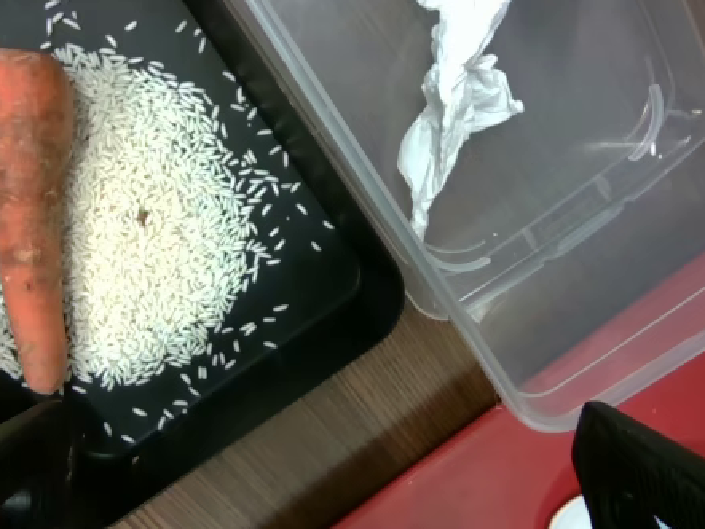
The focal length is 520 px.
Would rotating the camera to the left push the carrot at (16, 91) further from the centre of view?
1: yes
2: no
2
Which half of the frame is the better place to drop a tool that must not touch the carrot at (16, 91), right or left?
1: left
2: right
2
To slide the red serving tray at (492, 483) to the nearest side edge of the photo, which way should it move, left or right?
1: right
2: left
1
